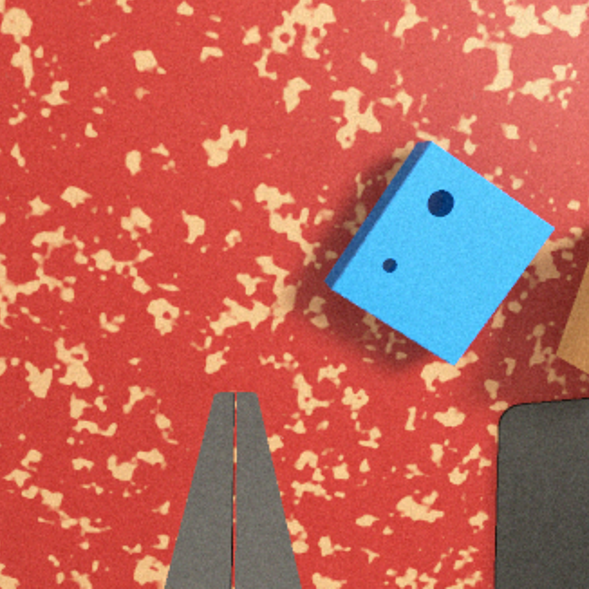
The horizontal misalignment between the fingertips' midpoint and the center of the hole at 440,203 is 8 cm.
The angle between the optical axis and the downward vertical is 16 deg.
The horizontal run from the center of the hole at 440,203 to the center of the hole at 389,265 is 3 cm.
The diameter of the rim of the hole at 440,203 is 1 cm.
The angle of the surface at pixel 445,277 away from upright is 90 deg.
